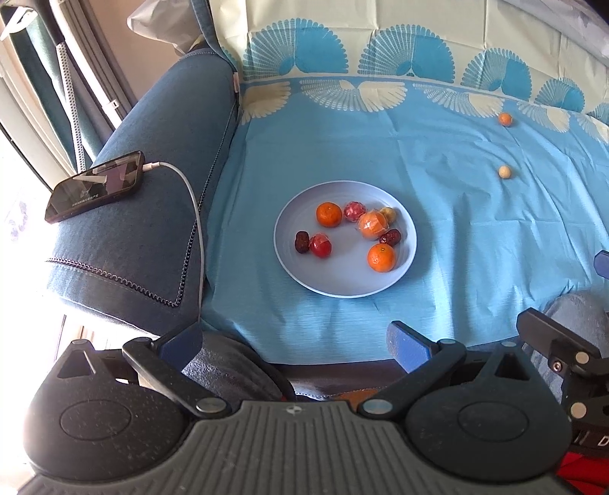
Q1. Give me the range from the camera to the phone seen at (95, 186). Report lengths in centimeters. Just the number.
A1. 29.3

Q2. I need the depth offset of the small orange fruit seen at (505, 119) relative to the pale blue plate seen at (335, 283), please. Report lengths in centimeters. Just the number.
A2. 12.4

Q3. Compute the depth of the beige round fruit seen at (505, 172) in camera coordinates. Report lengths in centimeters. Just the number.
A3. 41.8

